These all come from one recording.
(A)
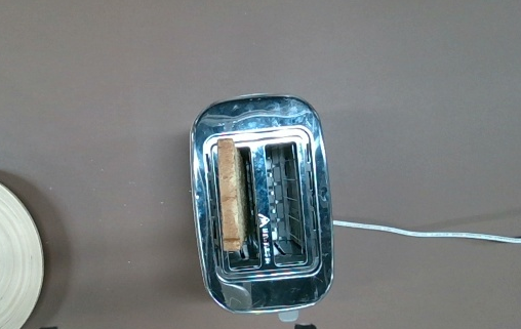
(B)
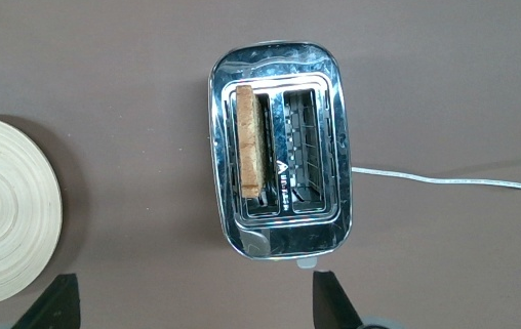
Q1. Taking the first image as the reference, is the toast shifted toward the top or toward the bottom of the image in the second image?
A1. toward the top

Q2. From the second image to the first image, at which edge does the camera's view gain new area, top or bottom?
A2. top

